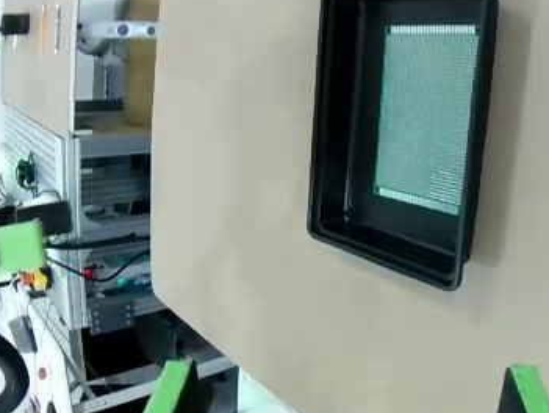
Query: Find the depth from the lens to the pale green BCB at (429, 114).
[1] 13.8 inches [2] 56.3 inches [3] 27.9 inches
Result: 1
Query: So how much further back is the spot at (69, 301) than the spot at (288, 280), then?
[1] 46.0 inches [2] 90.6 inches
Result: 1
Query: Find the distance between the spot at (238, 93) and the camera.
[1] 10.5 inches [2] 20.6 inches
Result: 2
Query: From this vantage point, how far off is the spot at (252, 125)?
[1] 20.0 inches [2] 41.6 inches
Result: 1
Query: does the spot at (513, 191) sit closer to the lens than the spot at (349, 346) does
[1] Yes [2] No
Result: 1
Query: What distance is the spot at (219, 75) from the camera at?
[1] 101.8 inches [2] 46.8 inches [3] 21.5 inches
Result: 3
